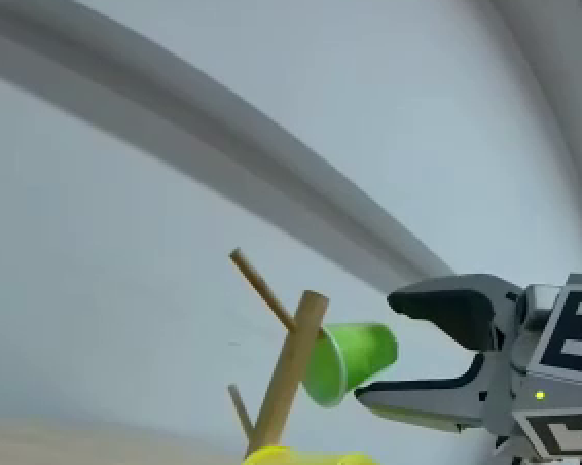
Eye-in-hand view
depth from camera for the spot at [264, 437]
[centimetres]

18.6 centimetres

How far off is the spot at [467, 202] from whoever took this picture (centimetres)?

106.4 centimetres

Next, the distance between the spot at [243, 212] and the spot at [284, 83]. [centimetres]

32.7 centimetres

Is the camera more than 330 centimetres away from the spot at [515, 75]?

nope

